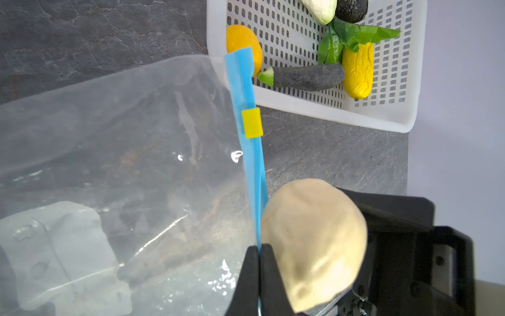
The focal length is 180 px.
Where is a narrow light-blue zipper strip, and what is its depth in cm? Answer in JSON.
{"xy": [243, 90], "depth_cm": 9.1}
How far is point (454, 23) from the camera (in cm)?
45.9
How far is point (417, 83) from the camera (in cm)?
29.1
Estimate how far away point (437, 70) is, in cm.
49.4
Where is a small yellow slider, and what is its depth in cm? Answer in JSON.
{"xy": [252, 123], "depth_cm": 9.1}
